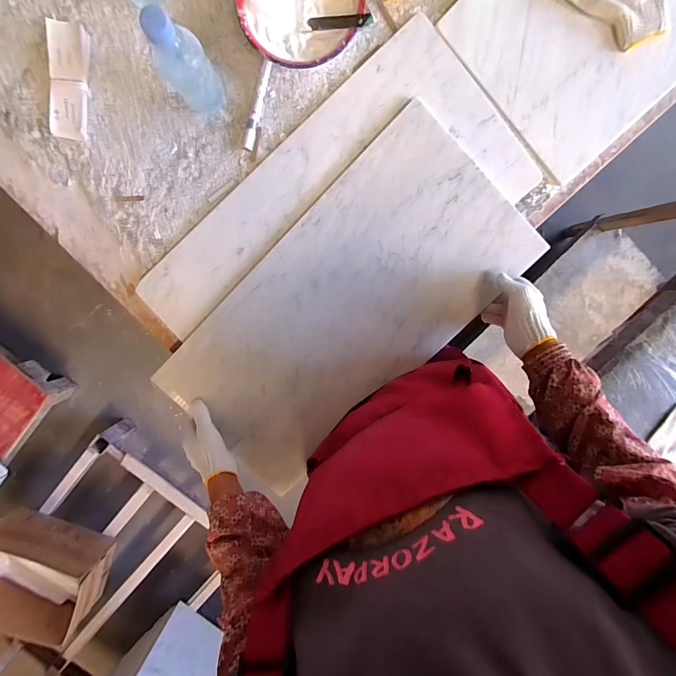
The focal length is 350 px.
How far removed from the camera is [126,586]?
1.547 meters

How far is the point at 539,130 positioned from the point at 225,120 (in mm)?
482

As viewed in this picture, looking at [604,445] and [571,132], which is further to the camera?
[571,132]

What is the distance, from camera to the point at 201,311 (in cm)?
58.7

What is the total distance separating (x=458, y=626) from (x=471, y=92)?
2.093 feet

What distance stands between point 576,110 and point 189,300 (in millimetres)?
672

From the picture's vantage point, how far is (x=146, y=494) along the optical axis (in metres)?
1.428

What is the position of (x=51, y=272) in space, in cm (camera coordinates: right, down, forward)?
(-124.3, -28.7, 151.9)

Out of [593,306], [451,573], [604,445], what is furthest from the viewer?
[593,306]

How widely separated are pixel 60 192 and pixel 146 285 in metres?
0.200

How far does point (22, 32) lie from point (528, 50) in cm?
75.5

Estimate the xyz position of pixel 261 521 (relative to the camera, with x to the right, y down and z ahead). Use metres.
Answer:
(-0.110, 0.264, 0.502)

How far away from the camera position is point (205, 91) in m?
0.481

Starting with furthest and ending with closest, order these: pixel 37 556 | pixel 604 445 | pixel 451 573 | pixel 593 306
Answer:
pixel 37 556 → pixel 593 306 → pixel 604 445 → pixel 451 573

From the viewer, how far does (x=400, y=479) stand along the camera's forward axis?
0.259m

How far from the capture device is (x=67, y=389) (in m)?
1.476

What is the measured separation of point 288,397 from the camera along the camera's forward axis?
595 mm

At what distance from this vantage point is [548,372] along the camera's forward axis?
45.4cm

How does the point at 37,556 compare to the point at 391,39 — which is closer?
the point at 391,39

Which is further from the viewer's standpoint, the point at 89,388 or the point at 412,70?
the point at 89,388

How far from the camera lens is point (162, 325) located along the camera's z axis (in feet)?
1.982

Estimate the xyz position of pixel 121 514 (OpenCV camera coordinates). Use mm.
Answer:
(-887, 721, 1430)
